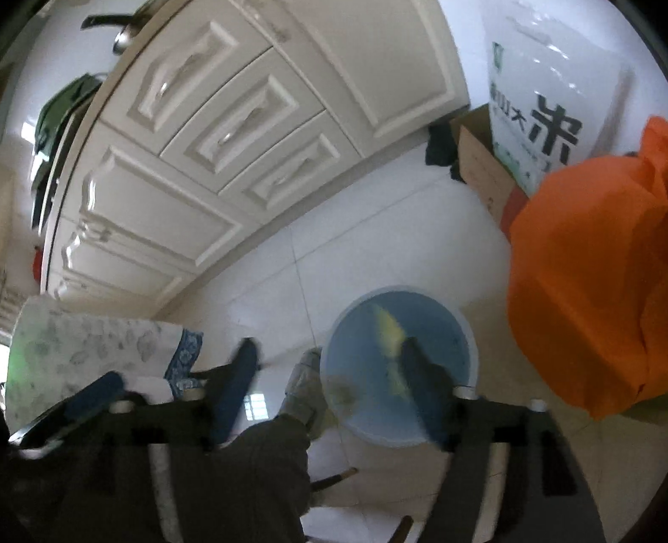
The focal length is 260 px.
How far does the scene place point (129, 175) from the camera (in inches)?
20.47

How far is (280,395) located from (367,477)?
0.36 m

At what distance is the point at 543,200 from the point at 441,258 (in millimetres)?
413

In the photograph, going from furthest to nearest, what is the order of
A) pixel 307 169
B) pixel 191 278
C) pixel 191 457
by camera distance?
pixel 191 278 → pixel 307 169 → pixel 191 457

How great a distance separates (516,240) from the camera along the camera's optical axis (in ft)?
0.85

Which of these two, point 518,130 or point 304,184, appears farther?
point 304,184

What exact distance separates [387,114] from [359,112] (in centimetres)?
8.5

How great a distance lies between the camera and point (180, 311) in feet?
3.77

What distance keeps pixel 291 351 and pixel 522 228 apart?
0.69 m

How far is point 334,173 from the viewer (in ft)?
2.53

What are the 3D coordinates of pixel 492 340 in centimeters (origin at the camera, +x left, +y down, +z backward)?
(-35.8, 15.5, -49.8)

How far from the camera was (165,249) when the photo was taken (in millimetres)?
808

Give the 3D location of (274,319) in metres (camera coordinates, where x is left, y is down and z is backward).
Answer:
(0.195, 0.157, -0.832)

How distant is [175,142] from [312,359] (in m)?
0.67

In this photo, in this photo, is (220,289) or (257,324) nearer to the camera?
(257,324)

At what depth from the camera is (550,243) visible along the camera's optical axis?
7.98 inches

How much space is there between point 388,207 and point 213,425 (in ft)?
2.46

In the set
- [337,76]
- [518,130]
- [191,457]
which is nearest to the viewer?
[191,457]

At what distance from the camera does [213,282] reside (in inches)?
41.62

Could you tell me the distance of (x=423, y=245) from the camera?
2.173ft

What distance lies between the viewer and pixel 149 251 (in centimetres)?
78.4

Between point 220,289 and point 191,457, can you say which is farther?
point 220,289

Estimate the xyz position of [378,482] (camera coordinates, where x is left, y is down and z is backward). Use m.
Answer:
(-0.117, 0.535, -0.501)
